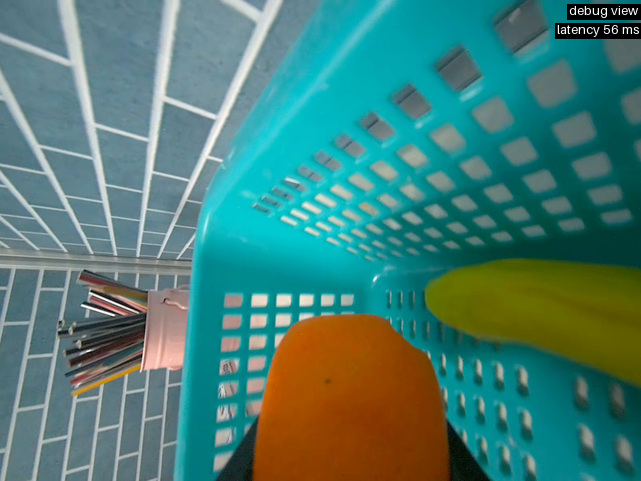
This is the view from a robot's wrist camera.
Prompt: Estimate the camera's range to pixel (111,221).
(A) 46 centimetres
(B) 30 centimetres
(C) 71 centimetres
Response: A

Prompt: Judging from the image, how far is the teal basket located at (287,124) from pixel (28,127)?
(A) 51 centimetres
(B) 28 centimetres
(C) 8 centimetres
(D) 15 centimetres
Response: B

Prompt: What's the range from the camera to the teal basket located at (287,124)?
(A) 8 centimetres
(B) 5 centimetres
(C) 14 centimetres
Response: A

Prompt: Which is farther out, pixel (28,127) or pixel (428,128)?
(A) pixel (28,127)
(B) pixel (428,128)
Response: A

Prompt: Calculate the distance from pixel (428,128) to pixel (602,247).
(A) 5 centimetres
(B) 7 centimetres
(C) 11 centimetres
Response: B

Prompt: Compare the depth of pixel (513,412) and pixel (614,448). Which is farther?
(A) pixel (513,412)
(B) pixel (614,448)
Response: A

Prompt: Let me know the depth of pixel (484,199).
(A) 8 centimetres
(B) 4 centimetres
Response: A

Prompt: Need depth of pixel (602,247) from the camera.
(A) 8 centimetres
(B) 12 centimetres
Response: A

